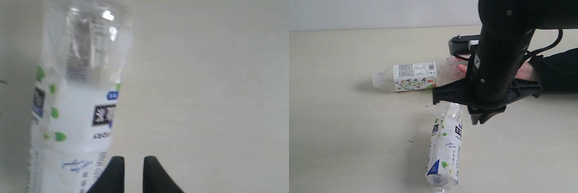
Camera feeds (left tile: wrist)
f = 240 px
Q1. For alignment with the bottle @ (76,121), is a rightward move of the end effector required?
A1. nope

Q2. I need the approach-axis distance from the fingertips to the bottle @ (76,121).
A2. 5.1 cm

